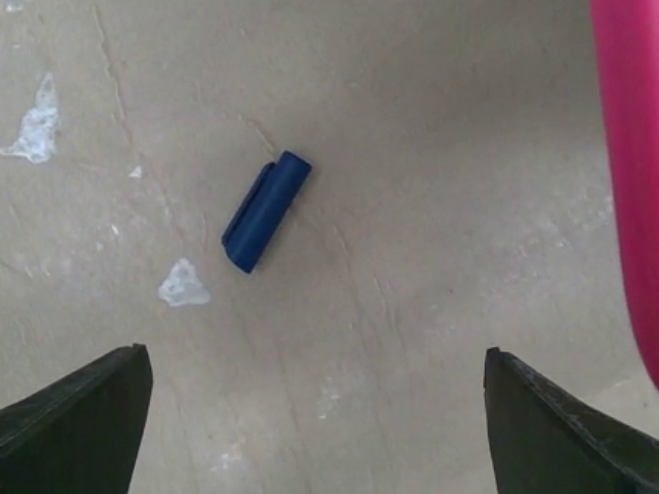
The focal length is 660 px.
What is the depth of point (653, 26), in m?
0.052
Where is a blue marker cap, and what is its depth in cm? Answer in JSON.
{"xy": [259, 216], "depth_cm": 21.8}
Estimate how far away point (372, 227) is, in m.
0.230
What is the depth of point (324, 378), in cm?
23.8
